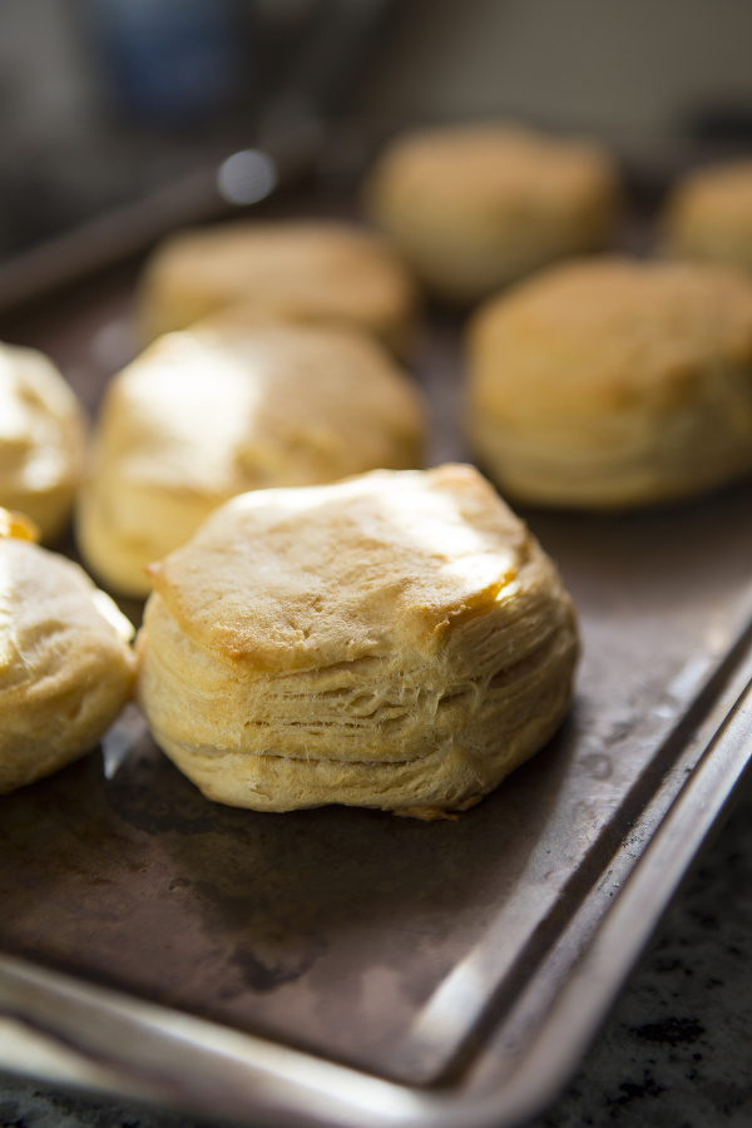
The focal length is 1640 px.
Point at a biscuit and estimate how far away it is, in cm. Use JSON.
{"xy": [359, 646], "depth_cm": 25.7}
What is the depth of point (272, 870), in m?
0.258
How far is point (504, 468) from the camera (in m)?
0.356
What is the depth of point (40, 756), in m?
0.268
